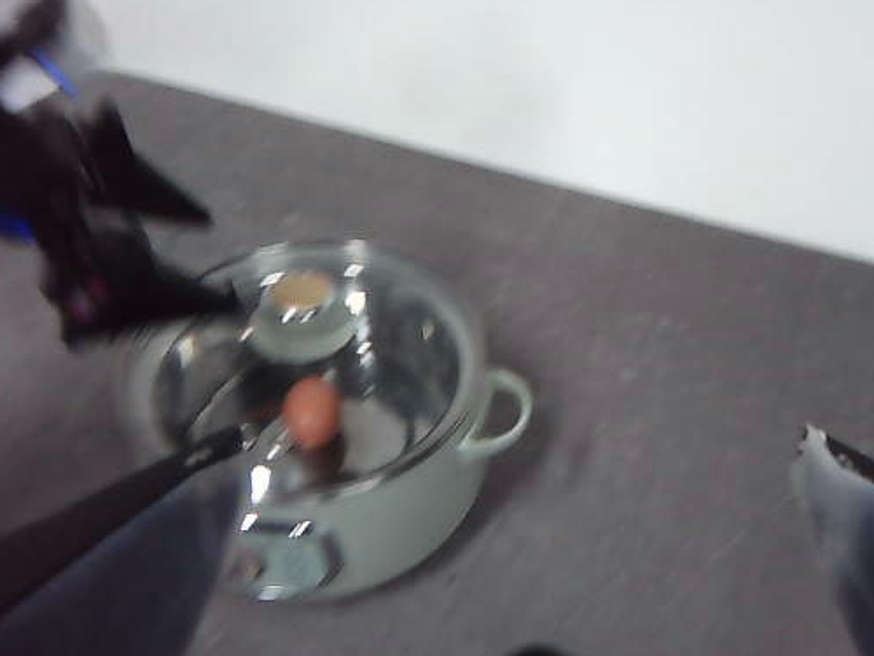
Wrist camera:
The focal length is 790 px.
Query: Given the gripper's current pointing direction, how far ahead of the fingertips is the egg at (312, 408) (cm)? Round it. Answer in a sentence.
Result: The along-axis distance from the fingertips to the egg at (312, 408) works out to 36 cm.
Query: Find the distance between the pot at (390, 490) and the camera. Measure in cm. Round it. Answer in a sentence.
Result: The camera is separated from the pot at (390, 490) by 48 cm.
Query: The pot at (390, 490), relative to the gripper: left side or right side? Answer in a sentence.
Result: Relative to my fingers, the pot at (390, 490) is on my left.
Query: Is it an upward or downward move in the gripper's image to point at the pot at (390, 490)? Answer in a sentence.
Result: In image space, the end effector points at the pot at (390, 490) after moving down.
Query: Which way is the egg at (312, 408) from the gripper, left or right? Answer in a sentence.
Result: For alignment with the egg at (312, 408), the direction of travel is left.
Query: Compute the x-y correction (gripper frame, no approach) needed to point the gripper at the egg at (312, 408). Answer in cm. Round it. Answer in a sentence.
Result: The sideways and vertical offset from the gripper's axis to the egg at (312, 408) is 15 cm left and 19 cm down.
